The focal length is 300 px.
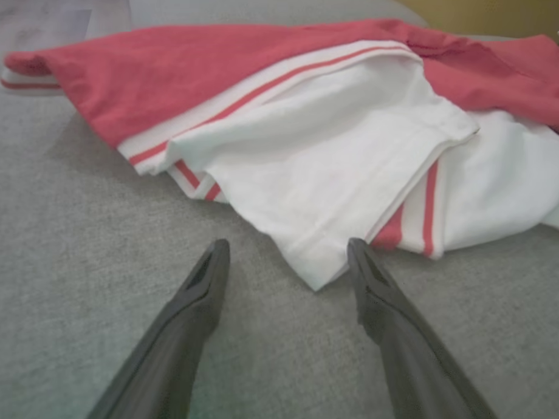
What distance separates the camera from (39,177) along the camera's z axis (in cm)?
12.7

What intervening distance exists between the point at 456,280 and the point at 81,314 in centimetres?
12.9

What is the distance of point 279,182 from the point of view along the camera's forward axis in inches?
4.72

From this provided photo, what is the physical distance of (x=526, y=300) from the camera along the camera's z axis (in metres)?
0.104

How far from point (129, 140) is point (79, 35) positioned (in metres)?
1.746

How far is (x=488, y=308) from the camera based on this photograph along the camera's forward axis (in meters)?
0.101

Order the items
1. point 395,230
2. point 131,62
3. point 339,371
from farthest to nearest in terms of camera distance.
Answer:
point 131,62 > point 395,230 > point 339,371

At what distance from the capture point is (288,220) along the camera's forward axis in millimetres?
109

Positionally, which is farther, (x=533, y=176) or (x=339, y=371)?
(x=533, y=176)

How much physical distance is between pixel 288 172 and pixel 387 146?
45 mm

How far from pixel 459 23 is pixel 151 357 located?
2.550 ft

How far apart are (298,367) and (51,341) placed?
72 millimetres

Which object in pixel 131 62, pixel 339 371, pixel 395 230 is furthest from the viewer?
pixel 131 62

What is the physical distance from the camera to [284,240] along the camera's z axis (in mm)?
103

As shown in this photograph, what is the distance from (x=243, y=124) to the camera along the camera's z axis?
12.1cm

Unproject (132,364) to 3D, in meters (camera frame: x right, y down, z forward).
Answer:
(-0.030, 0.032, 0.060)

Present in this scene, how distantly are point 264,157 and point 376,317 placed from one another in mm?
77

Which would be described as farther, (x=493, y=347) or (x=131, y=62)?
(x=131, y=62)

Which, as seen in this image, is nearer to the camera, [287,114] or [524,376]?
[524,376]

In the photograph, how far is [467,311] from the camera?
100 millimetres

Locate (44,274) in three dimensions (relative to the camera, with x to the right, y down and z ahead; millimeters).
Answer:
(-79, 22, 97)

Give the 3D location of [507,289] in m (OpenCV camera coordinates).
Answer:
(0.086, 0.030, 0.107)

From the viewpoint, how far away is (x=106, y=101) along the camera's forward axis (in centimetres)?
12.3
